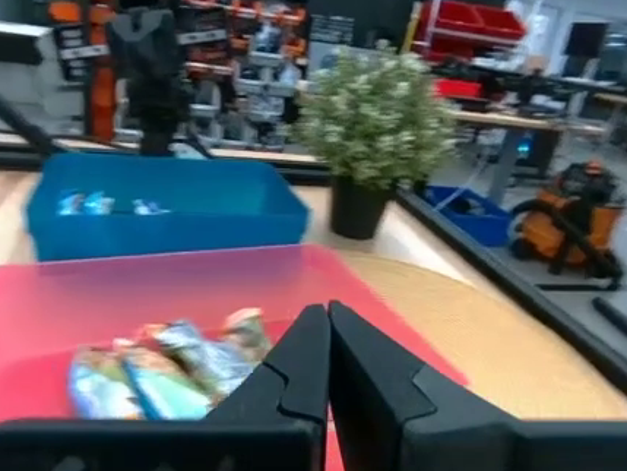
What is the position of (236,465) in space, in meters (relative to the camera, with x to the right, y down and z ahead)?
(-0.006, 0.017, 0.035)

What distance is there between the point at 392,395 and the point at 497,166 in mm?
3187

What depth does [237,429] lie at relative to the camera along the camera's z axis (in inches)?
1.35

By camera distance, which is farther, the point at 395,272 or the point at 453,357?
the point at 395,272

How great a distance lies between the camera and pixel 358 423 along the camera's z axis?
78 millimetres

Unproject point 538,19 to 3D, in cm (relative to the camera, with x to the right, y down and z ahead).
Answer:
(200.8, -193.5, 439.1)

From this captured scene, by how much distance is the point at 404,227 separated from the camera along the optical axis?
2.086ft

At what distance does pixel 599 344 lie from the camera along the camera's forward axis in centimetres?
41.7

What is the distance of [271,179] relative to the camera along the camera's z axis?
558 mm

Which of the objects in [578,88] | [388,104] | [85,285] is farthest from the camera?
[578,88]

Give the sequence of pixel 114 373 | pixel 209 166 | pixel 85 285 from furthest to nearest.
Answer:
pixel 209 166
pixel 85 285
pixel 114 373

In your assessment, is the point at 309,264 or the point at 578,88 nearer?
the point at 309,264

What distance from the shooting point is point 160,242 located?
1.300 feet

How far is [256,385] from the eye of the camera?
0.066 meters

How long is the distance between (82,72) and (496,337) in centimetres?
48.8

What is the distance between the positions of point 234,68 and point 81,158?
1652 mm

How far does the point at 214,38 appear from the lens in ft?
1.674

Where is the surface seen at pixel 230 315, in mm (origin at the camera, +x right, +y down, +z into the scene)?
(-66, 62, 365)

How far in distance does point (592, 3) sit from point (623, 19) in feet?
1.142

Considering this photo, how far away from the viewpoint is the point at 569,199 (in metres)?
2.438

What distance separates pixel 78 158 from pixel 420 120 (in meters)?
0.363

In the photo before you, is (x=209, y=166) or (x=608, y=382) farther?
(x=209, y=166)

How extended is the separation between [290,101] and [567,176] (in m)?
1.493
